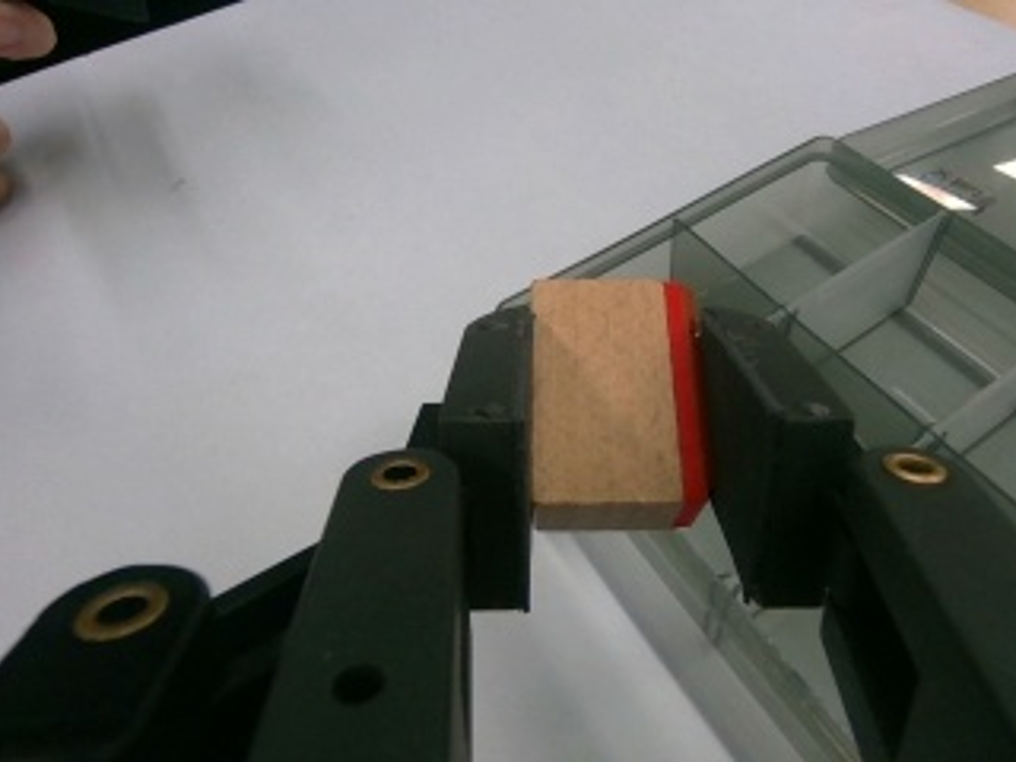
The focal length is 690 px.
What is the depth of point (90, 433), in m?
0.228
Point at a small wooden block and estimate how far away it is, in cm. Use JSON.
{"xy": [604, 401], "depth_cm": 9.5}
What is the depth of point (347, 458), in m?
0.216
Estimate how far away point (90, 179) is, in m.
0.312
